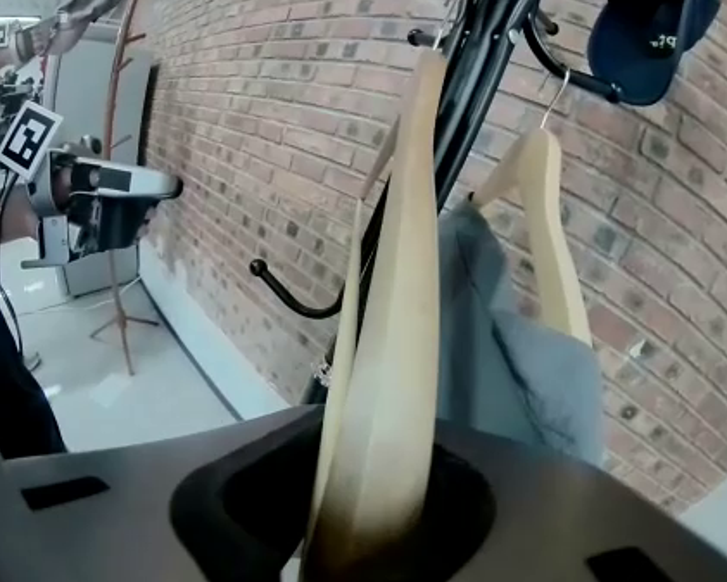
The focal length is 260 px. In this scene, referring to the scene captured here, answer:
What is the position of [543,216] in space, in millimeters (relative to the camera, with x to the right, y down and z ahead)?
(113, -45, 143)

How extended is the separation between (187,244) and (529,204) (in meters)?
1.303

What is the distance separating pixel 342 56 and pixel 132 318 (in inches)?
67.16

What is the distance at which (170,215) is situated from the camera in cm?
110.0

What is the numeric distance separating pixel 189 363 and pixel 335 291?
1088mm

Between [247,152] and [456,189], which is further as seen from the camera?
[247,152]

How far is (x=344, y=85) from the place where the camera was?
49.1cm

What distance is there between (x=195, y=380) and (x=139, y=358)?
1.156 feet

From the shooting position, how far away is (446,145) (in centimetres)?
18.1

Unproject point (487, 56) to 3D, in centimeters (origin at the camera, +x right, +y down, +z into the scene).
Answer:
(9.7, -17.3, 14.4)

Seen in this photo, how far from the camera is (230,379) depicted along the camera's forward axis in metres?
1.077

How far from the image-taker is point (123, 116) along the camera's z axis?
2.954 ft

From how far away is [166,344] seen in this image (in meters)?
1.231

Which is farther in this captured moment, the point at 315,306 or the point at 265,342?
the point at 265,342

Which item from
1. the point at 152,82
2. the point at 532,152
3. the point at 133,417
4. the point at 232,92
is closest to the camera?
the point at 532,152

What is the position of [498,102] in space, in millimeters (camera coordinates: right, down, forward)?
(240, -322, 366)

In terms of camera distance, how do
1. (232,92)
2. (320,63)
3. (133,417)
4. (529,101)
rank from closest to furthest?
(529,101), (320,63), (232,92), (133,417)

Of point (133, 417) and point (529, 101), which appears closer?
point (529, 101)

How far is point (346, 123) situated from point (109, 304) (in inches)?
70.81

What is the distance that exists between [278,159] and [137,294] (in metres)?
1.568

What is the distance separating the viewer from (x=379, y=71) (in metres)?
0.446

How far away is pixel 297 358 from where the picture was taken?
81.8cm

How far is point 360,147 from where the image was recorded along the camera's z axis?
0.521 metres
